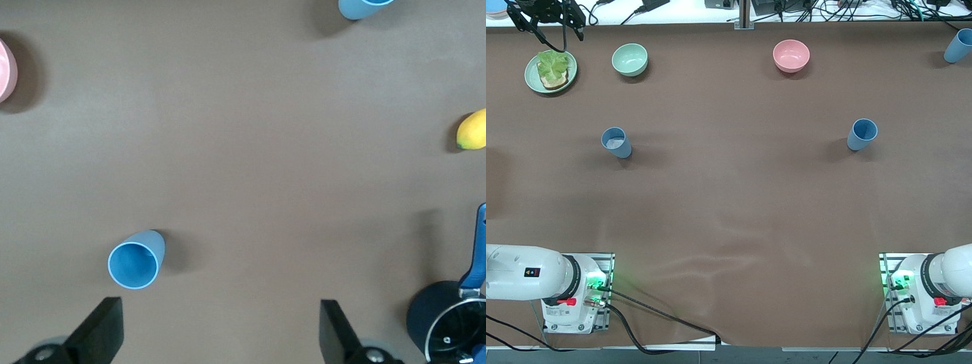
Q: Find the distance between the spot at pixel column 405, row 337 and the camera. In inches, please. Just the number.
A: 26.2
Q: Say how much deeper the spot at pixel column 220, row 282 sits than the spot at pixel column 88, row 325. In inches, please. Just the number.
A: 20.3
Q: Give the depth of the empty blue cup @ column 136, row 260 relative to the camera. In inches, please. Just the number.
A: 23.2
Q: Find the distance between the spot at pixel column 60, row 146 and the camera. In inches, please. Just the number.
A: 23.4
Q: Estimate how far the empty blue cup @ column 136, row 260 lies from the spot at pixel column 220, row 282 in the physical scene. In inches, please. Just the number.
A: 6.4
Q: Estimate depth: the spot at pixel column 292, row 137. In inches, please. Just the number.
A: 23.6
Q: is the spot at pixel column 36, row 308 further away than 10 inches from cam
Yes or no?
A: yes
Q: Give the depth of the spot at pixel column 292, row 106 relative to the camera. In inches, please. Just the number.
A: 23.2
